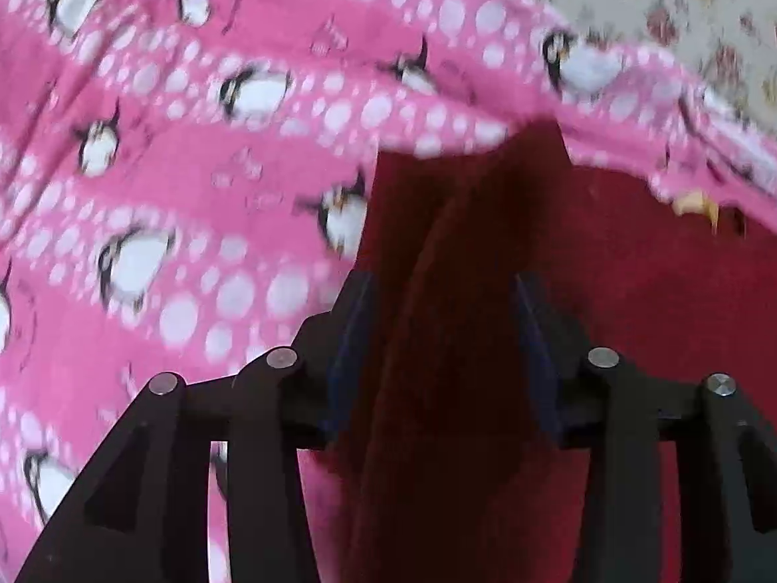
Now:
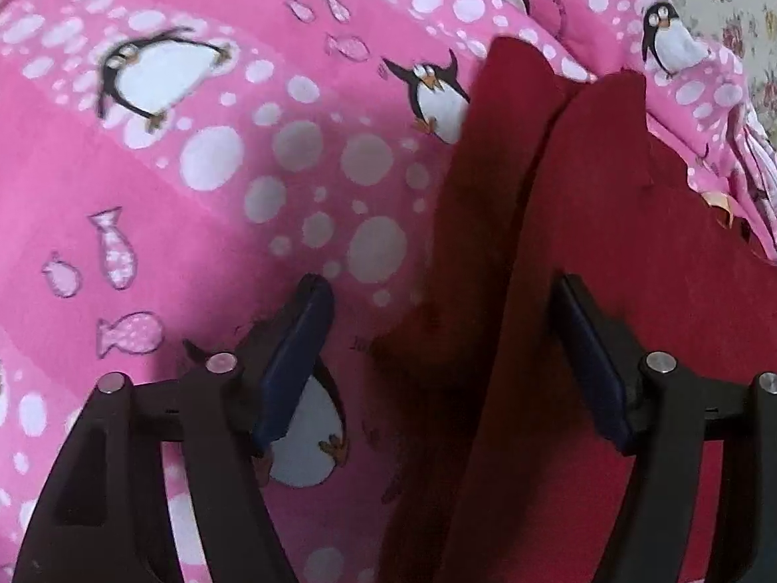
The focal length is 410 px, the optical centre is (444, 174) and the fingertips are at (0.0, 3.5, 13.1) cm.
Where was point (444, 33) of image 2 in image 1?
[352, 149]
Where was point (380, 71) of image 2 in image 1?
[293, 211]
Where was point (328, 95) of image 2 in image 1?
[252, 249]
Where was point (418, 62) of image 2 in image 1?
[327, 188]
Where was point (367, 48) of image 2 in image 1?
[279, 195]
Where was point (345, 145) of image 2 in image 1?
[270, 286]
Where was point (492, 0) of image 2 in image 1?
[396, 94]
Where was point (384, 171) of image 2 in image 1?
[302, 299]
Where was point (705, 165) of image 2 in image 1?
[670, 168]
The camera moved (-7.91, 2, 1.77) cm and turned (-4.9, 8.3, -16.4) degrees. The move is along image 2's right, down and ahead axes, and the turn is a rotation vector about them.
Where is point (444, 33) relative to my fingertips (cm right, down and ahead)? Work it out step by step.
Match in image 1: (352, 149)
Lens distortion: small
With the camera's turn undone = (352, 149) rotated by (4.9, -8.3, 16.4) degrees = (303, 77)
Parallax in x = 303 − 444 = -141 px
Pixels from centre = 303 − 444 = -141 px
Depth = (focal length × move right − pixels from centre × move ahead) ÷ parallax = (410 × (-7.91) − (-141) × 1.77) ÷ (-141) = (-3243.1 − (-249.57)) ÷ (-141) = -2993.53 ÷ (-141) = 21.2 cm
Right of the camera ≈ 0.0 cm
Down from the camera ≈ -7.6 cm
Offset = (right, down, depth) − fingertips = (0.0, -7.6, 21.2) − (0.0, 3.5, 13.1) = (0.0, -11.1, 8.1) cm
Between the fingers? no
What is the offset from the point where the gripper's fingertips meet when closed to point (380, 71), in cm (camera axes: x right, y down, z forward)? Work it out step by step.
Match in image 1: (293, 211)
Lens distortion: small
With the camera's turn undone = (293, 211) rotated by (4.9, -8.3, 16.4) degrees = (222, 122)
Parallax in x = 222 − 380 = -158 px
Pixels from centre = 222 − 444 = -222 px
Depth = (focal length × move right − pixels from centre × move ahead) ÷ parallax = (410 × (-7.91) − (-222) × 1.77) ÷ (-158) = (-3243.1 − (-392.94)) ÷ (-158) = -2850.16 ÷ (-158) = 18.0 cm
Right of the camera ≈ -2.9 cm
Down from the camera ≈ -4.7 cm
Offset = (right, down, depth) − fingertips = (-2.9, -4.7, 18.0) − (0.0, 3.5, 13.1) = (-2.9, -8.2, 4.9) cm
Between the fingers? no
